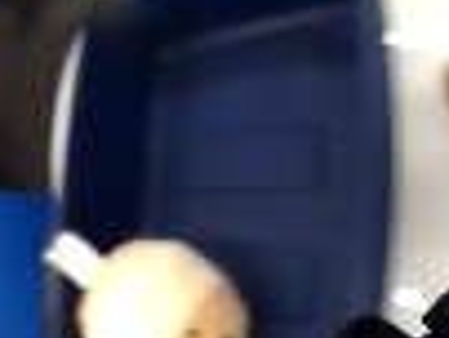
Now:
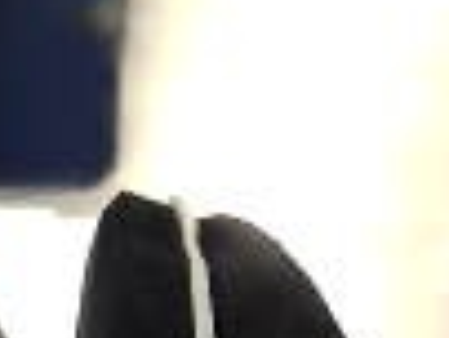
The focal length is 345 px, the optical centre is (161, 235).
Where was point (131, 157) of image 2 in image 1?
out of view
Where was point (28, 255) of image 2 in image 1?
out of view
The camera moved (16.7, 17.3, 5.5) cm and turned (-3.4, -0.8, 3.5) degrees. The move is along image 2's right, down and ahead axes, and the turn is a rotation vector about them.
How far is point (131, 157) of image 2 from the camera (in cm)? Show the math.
Match in image 1: out of view, so can't triangulate
Depth ≈ 17.1 cm
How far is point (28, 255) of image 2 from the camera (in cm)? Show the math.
Match in image 1: out of view, so can't triangulate
Depth ≈ 24.7 cm
